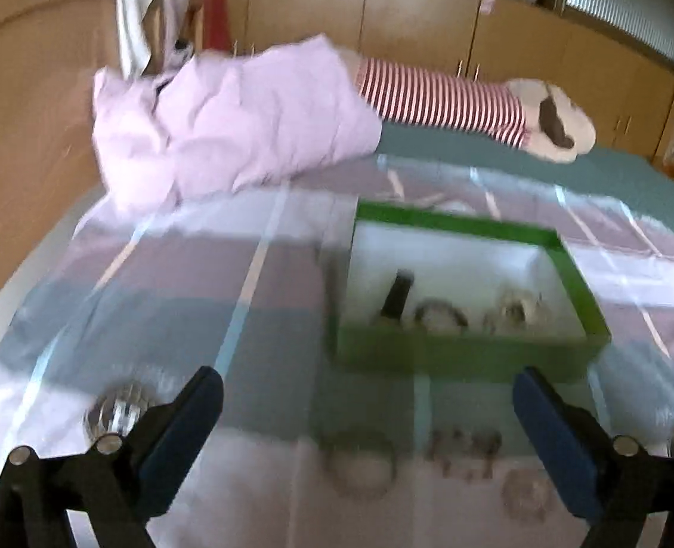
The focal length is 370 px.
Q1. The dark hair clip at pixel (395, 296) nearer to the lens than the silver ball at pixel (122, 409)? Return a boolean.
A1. False

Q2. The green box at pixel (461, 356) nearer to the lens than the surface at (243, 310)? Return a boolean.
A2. True

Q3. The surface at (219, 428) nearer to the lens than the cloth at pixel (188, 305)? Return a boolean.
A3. True

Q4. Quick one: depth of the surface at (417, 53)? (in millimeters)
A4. About 1041 millimeters.

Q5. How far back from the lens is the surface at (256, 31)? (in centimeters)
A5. About 99.8 centimeters.

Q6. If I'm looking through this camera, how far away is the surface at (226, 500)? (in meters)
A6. About 0.234 meters.

